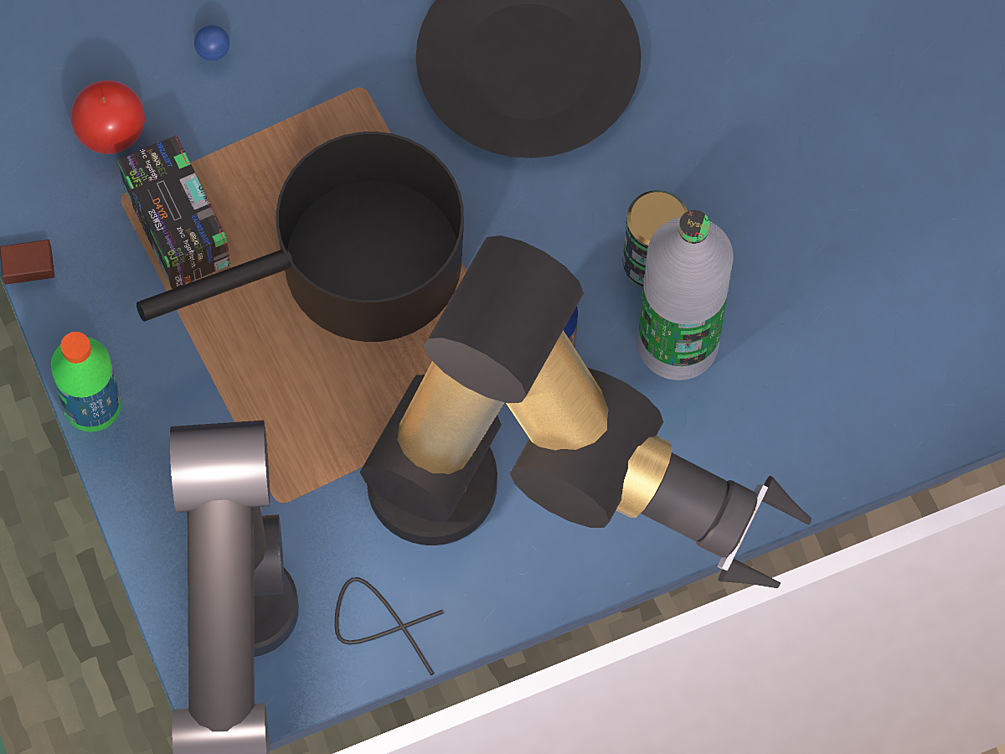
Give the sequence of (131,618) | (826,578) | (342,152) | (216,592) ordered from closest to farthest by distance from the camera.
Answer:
(216,592)
(826,578)
(342,152)
(131,618)

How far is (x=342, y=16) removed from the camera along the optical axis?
154.17 inches

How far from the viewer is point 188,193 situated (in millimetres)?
3750

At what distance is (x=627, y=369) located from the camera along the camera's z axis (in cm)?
375.8

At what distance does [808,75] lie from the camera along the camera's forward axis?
12.767 ft

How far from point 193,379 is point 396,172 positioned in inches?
12.56

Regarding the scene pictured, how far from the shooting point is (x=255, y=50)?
3.899 meters

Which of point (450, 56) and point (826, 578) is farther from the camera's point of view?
point (450, 56)

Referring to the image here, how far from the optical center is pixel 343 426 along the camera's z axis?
12.241ft

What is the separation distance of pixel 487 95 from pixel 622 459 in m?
0.733

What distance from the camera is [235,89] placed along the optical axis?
388.1 cm

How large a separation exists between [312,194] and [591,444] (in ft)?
2.224

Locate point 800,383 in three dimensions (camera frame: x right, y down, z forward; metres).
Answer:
(0.321, 0.007, 3.753)

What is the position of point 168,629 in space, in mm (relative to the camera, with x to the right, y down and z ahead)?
(-349, 264, 3645)

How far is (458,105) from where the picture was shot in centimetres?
386.2

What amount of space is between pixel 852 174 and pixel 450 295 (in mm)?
468
